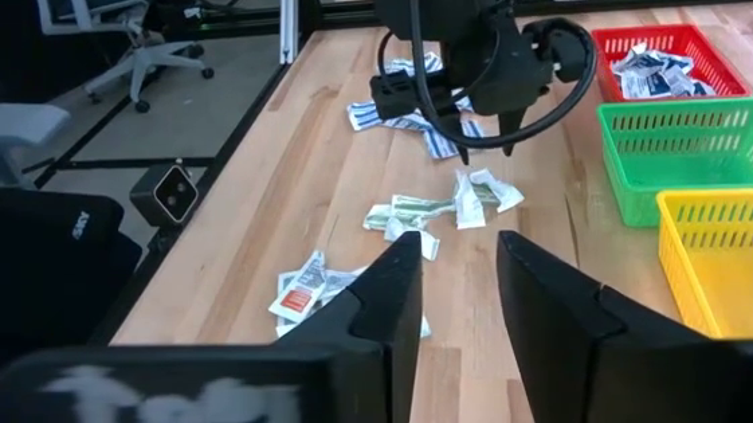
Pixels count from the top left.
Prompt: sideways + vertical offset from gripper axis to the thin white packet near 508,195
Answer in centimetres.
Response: 6.3 right and 9.9 down

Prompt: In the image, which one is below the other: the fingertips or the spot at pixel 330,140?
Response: the fingertips

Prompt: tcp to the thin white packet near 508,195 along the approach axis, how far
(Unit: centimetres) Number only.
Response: 27.7

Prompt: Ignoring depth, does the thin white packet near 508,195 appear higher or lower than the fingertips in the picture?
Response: higher

